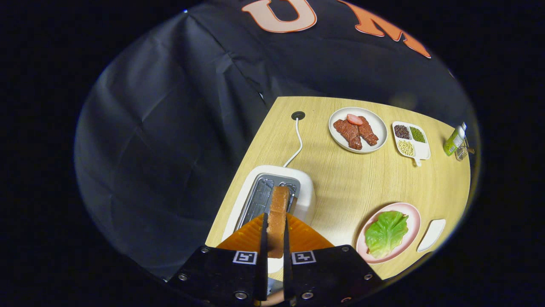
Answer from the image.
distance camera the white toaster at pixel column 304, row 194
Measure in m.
Roughly 0.201 m
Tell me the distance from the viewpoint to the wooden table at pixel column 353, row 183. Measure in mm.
Roughly 335 mm
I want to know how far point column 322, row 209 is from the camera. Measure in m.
Roughly 0.329 m
